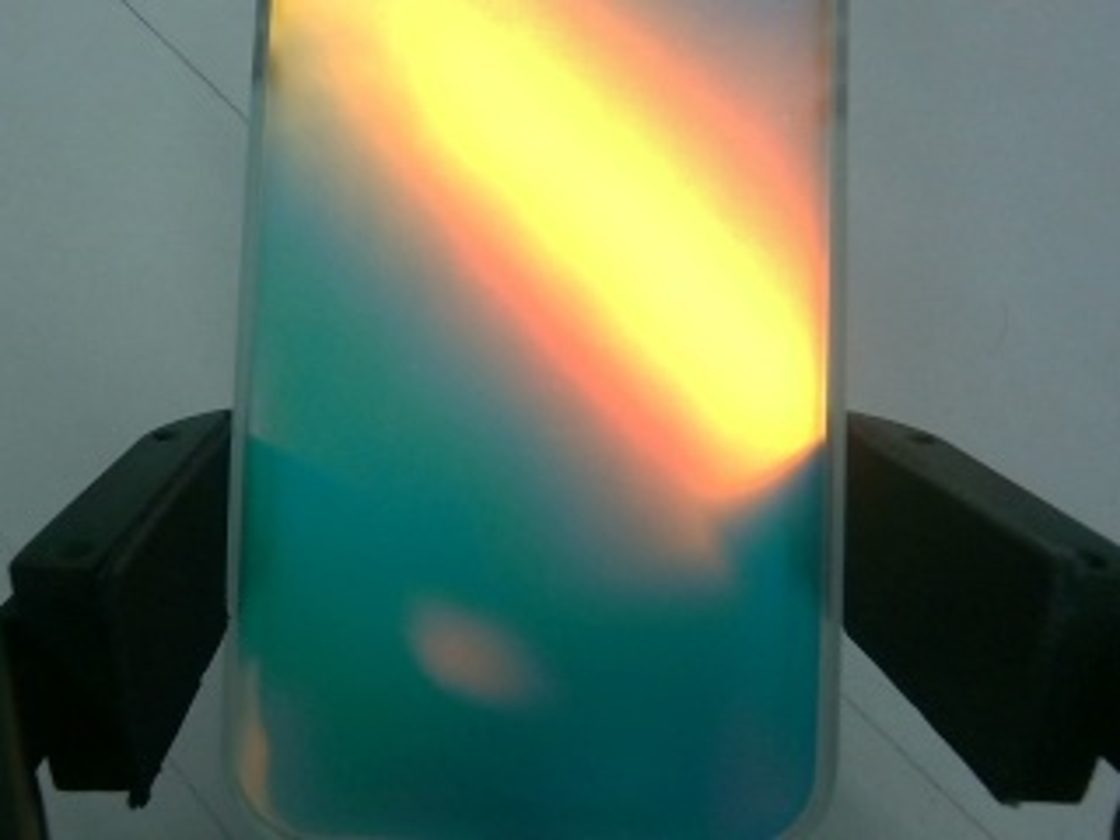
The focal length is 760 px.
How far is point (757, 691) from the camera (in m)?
0.081
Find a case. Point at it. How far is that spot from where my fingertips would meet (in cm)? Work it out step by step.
Where the fingertips would meet: at (517, 463), depth ≈ 11.2 cm
Case: at (530, 351), depth ≈ 8.3 cm
Forward = object depth − fingertip depth = 8.3 − 11.2 = -2.9 cm
Right of the fingertips ≈ -0.1 cm
Down from the fingertips ≈ -1.4 cm
Distance = √(forward² + right² + down²) = √((-2.9)² + (-0.1)² + (-1.4)²) = 3.2 cm
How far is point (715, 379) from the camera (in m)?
0.083
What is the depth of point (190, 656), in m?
0.075
